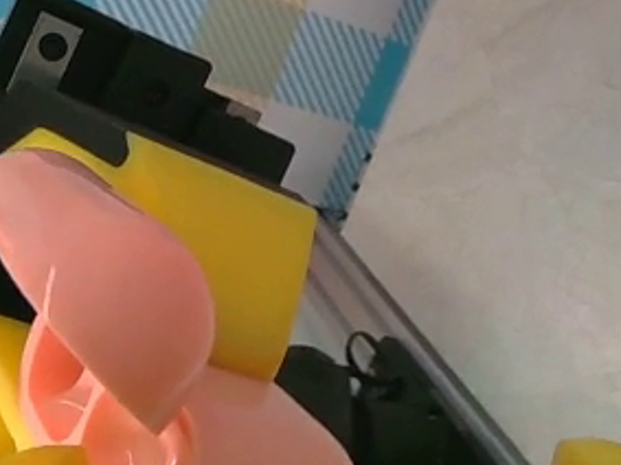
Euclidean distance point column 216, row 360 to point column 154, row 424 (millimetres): 28
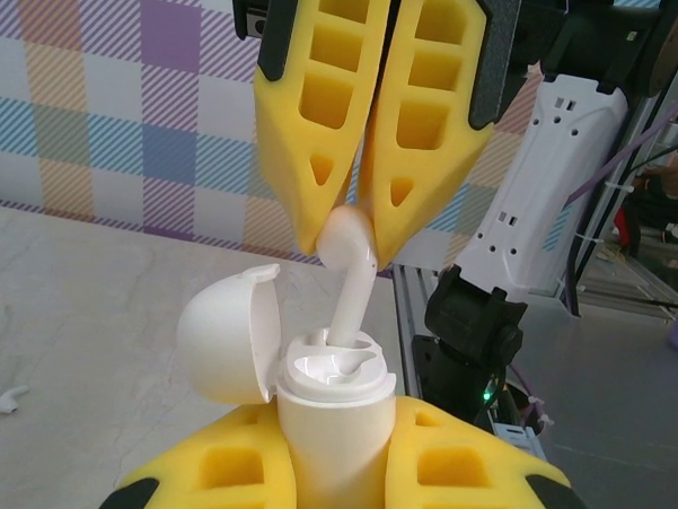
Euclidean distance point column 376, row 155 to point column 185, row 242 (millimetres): 670
